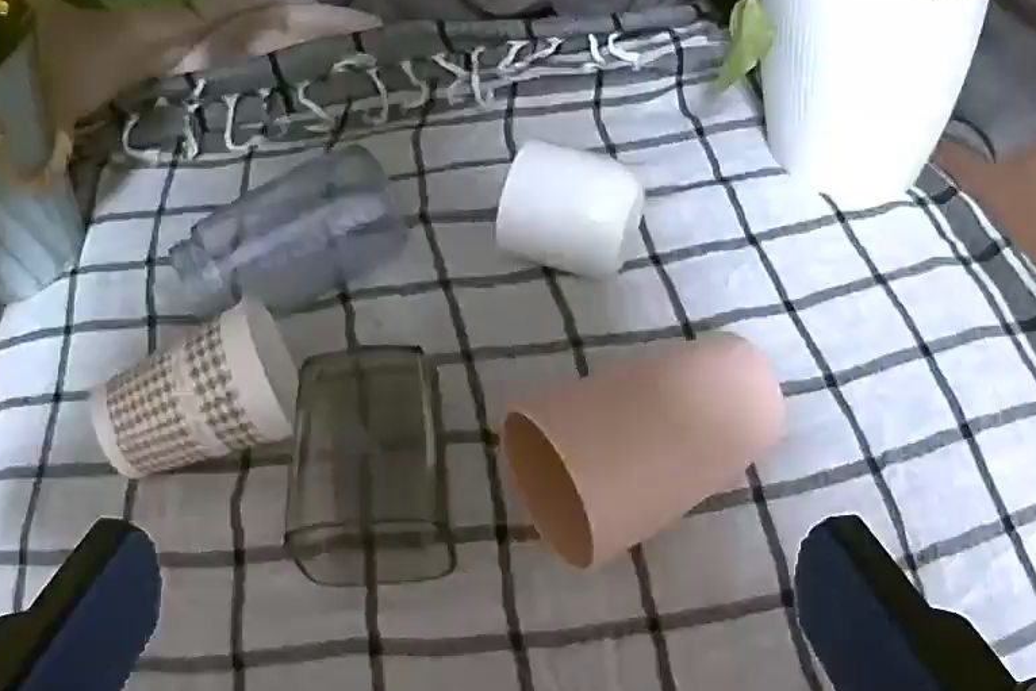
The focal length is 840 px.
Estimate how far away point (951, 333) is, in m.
0.398
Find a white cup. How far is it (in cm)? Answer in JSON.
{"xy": [570, 203], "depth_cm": 42.6}
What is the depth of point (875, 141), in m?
0.442
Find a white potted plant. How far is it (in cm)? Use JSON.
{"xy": [871, 41], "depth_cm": 38.8}
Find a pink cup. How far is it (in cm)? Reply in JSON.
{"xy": [641, 446], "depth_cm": 30.7}
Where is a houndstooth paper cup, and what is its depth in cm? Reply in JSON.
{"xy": [195, 399], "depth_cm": 35.9}
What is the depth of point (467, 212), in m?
0.507
